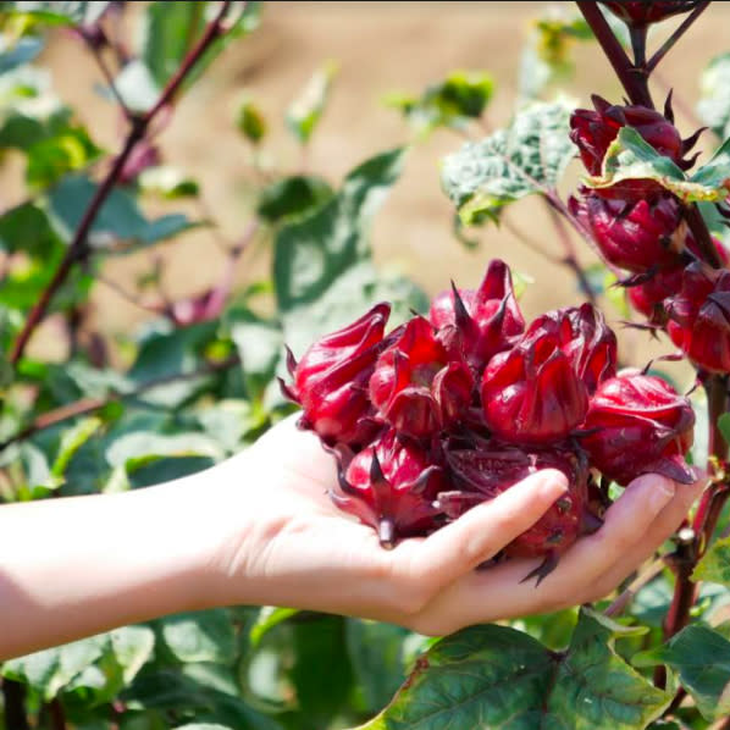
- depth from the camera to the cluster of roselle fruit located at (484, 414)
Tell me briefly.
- Depth: 59.0 centimetres.
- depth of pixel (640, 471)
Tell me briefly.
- Depth: 59.1 centimetres.
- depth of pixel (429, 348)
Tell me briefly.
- Depth: 59.3 centimetres.
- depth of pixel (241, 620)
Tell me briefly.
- Depth: 75.1 centimetres.
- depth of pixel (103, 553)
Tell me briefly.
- Depth: 62.1 centimetres.
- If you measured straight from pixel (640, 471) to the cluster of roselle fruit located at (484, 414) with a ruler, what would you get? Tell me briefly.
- My estimate is 5.1 centimetres.
